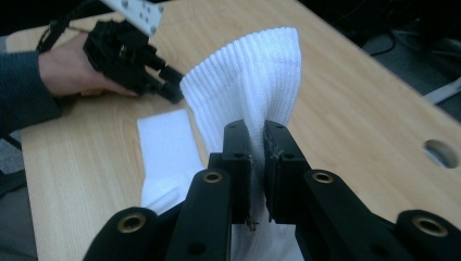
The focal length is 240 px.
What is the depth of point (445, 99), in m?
1.202
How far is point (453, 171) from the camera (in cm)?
34.1
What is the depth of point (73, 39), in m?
0.299
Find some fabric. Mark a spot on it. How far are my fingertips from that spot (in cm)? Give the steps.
Where the fingertips would meet: pixel (248, 144), depth: about 11.2 cm
Fabric: pixel (29, 107), depth: about 29.2 cm
Ahead = object depth - fingertip depth = 29.2 - 11.2 = 18.0 cm
Right of the fingertips: about -25.9 cm
Down from the fingertips: about -3.5 cm
Straight-line distance = sqrt(ahead^2 + right^2 + down^2) = sqrt(18.0^2 + (-25.9)^2 + (-3.5)^2) = 31.7 cm
